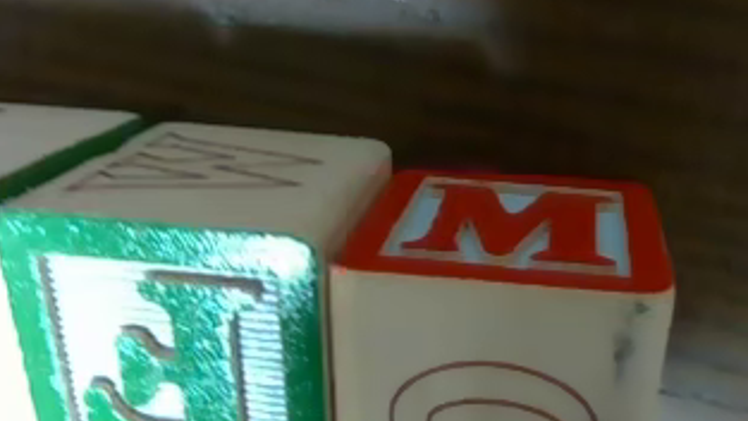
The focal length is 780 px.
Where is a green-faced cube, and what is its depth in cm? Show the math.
Pixel: (168, 249)
Endpoints: (8, 286), (327, 321)
Span in pixels = sqrt((327 - 8)**2 + (321 - 286)**2) = 321 px
True span ~ 2.8 cm
Depth = focal length * true span / span in pixels = 780 * 2.8 / 321 = 6.8 cm
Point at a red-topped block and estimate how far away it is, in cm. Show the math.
Pixel: (503, 278)
Endpoints: (335, 345), (659, 375)
Span in pixels = sqrt((659 - 335)**2 + (375 - 345)**2) = 325 px
True span ~ 2.8 cm
Depth = focal length * true span / span in pixels = 780 * 2.8 / 325 = 6.7 cm
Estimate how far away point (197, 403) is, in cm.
6.9
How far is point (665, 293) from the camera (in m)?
0.064
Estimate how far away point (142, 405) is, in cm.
7.0
